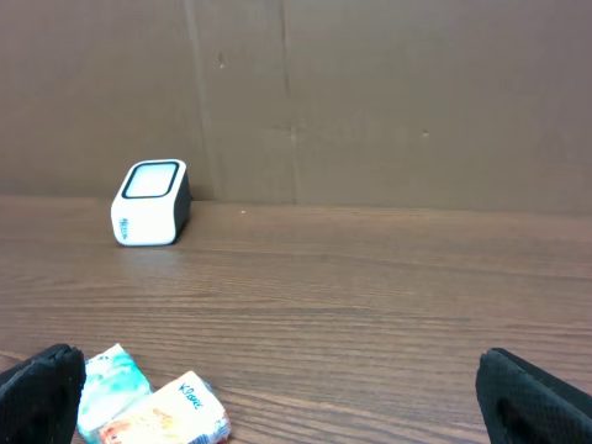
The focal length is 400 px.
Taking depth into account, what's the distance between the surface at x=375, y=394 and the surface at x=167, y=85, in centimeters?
Somewhere around 54.5 centimeters.

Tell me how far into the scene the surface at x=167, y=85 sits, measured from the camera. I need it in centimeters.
I'd estimate 63.1 centimeters.

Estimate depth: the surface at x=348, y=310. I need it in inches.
Looks like 15.9 inches.

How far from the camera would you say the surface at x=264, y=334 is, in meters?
0.380 meters or so.

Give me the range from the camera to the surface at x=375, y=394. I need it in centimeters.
Maybe 31.1 centimeters.

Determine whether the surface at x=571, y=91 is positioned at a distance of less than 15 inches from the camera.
nope

